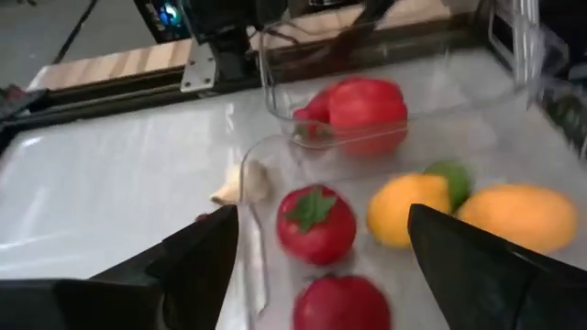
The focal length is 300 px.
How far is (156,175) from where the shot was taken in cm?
36.7

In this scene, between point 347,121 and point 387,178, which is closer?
point 347,121

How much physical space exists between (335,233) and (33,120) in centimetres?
50.6

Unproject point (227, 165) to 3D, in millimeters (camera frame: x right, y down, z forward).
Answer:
(-84, -3, 361)

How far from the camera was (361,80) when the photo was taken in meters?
0.301

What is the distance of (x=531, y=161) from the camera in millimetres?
305

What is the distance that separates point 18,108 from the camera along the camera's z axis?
46.5 cm

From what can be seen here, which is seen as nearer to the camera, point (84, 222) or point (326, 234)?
point (326, 234)

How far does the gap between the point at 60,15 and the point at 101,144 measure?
350.6 centimetres

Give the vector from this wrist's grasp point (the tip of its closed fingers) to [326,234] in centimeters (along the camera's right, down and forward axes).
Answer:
(1.2, 3.0, 11.3)

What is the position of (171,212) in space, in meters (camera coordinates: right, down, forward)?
(-0.140, 0.050, 0.332)

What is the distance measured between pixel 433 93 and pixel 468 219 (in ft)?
0.672

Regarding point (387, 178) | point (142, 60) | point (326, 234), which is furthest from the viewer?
point (142, 60)

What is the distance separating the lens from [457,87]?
38.5cm

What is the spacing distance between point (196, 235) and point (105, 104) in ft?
1.564

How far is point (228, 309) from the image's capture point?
261 millimetres

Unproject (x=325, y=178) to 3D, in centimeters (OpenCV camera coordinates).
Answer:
(3.2, 1.1, 32.9)

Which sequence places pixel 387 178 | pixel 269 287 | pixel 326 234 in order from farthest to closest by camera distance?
pixel 387 178 → pixel 269 287 → pixel 326 234

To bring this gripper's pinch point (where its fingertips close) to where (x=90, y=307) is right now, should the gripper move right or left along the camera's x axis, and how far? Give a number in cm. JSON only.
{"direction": "left", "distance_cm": 3.9}

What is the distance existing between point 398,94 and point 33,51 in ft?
11.005

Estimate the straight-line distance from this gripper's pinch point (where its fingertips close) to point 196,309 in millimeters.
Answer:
53

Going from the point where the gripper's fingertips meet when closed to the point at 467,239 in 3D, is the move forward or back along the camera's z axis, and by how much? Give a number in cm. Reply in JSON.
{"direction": "back", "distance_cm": 3.4}

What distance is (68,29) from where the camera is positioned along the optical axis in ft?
8.693

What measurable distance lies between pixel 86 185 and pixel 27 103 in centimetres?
23.0

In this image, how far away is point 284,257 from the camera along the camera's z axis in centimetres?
28.2

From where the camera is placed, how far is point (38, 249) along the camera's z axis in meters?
0.326

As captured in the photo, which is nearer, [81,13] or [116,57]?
[116,57]
